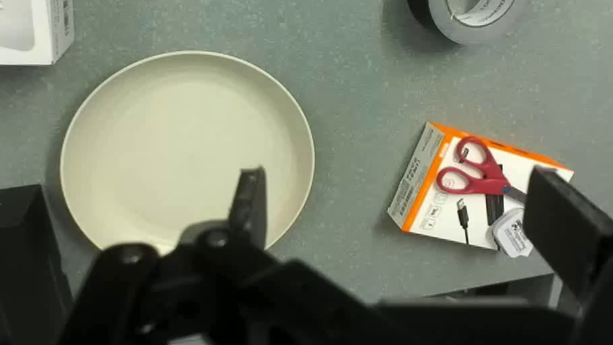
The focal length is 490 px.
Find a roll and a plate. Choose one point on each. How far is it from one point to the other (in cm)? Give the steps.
Roll: pixel (476, 26), depth ≈ 49.8 cm
Plate: pixel (190, 119), depth ≈ 51.2 cm
Difference across the image ≈ 30.7 cm
Depth difference = 51.2 − 49.8 = 1.4 cm
Total distance = √(difference across the image² + depth difference²) = √(30.7² + 1.4²) = 30.7 cm
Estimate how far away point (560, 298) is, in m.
0.751
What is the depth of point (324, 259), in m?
0.624
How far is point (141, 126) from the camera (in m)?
0.503
